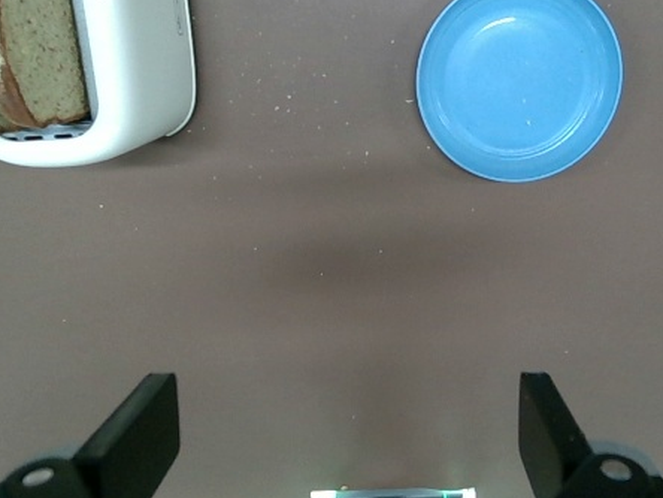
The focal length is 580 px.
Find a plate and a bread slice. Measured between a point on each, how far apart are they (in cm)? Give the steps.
Plate: at (520, 62), depth ≈ 56.4 cm
Bread slice: at (21, 11), depth ≈ 35.3 cm
Difference in the image plane ≈ 35.5 cm
Depth difference = 56.4 − 35.3 = 21.1 cm
Distance = √(difference in the image plane² + depth difference²) = √(35.5² + 21.1²) = 41.3 cm
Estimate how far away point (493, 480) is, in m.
0.687
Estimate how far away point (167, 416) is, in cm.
14.5
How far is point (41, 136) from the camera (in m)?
0.425
